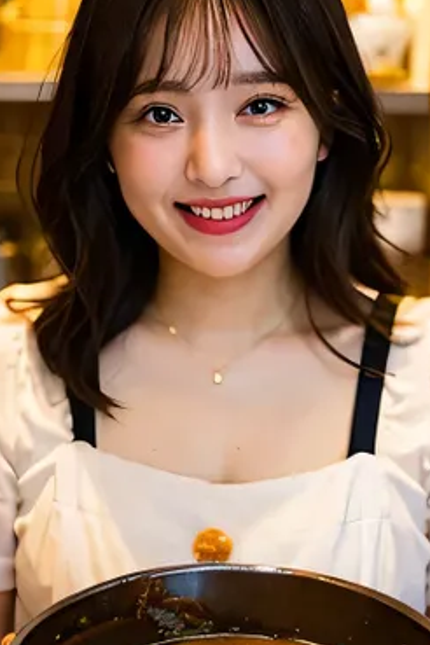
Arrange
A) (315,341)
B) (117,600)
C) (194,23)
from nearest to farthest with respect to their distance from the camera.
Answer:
(117,600)
(194,23)
(315,341)

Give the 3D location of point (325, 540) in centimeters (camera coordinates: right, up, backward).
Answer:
(10, -20, -123)

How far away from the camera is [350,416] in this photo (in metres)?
1.30

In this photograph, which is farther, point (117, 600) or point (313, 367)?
point (313, 367)

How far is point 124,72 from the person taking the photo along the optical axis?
1167 mm

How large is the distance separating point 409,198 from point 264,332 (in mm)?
972

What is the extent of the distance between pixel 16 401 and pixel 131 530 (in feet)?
0.55

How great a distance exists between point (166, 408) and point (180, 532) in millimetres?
138

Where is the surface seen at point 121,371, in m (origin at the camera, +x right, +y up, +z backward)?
(-0.09, -0.05, -1.34)

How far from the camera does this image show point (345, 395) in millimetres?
1311

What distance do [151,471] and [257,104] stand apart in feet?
1.17

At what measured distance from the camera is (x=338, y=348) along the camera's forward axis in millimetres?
1337

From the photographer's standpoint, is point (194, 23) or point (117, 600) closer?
point (117, 600)

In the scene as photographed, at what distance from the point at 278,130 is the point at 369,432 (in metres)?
0.31

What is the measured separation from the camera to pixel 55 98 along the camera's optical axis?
1.24 m

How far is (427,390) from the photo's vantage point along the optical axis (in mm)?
1283

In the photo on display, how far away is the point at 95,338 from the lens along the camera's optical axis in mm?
1330

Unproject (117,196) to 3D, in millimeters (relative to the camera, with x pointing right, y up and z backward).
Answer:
(-98, 127, -1347)

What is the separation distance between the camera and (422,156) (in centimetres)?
235

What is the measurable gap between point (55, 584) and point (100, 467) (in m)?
0.12

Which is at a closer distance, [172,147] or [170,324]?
[172,147]

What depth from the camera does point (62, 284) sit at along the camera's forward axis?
143 centimetres

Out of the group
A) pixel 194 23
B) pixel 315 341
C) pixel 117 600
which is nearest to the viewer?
pixel 117 600
